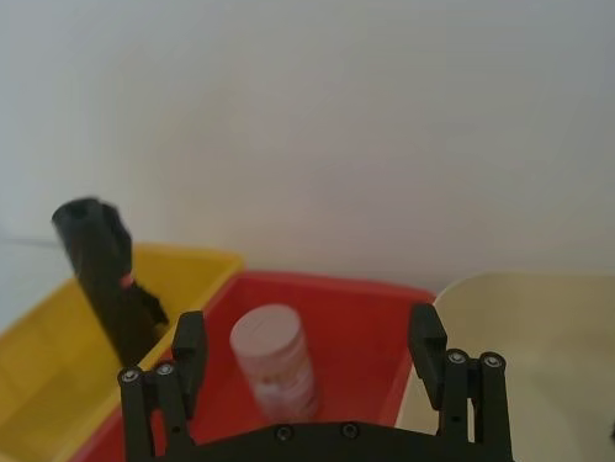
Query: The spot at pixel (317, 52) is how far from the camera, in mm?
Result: 388 mm
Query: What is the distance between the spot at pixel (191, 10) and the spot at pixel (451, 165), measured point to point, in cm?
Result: 25.5 cm
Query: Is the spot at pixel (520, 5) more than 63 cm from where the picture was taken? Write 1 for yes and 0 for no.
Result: 0
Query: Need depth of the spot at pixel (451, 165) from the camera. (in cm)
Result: 40.2 cm
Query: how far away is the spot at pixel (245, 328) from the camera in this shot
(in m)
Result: 0.337 m
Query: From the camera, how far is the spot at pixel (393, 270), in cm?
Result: 48.8 cm
